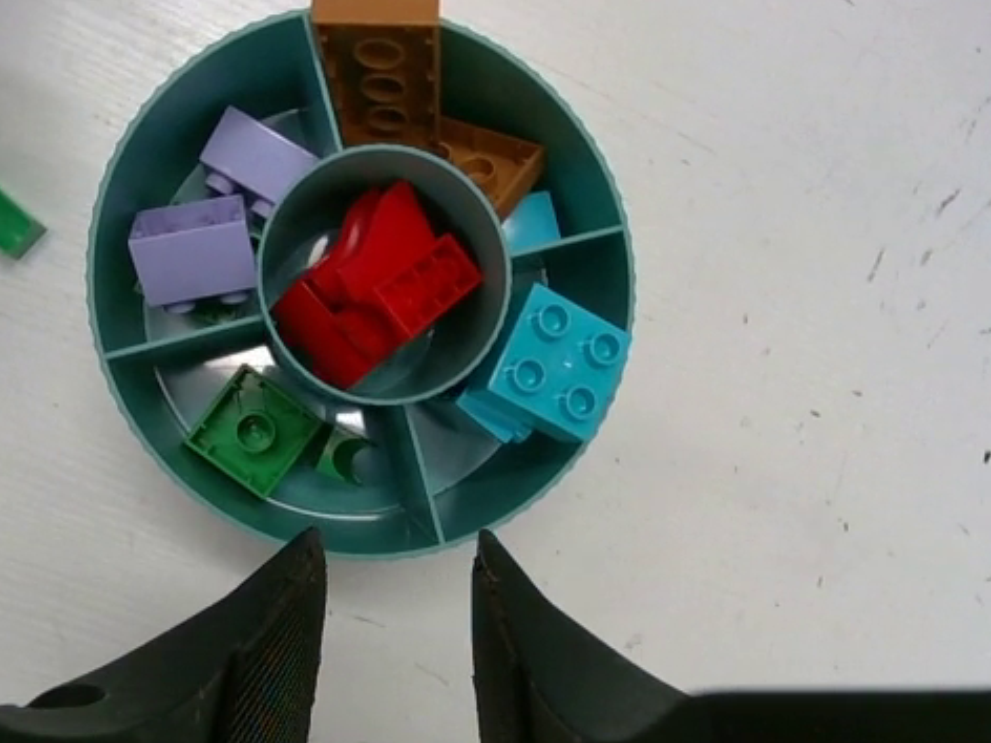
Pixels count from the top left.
For alignment with the small green lego seen at (x=255, y=431), would you move the gripper left or right? Tell me briefly.
The small green lego seen at (x=255, y=431)? left.

you're the gripper. is the purple lego seen at (x=250, y=162) less than 27 cm from your fingertips?
Yep.

How far is the teal divided bowl seen at (x=162, y=351) in front of your fingers, counting only the gripper's forward direction? Answer in centimetres. Tell me briefly.
Estimated 8.4 cm.

Is my end effector aligned on the teal divided bowl seen at (x=162, y=351) inside 5 cm?
Nope.

How far ahead of your fingertips is the small green lego seen at (x=255, y=431), counting only the way the gripper faces? Answer in centimetres. Tell me briefly.
Approx. 9.3 cm.

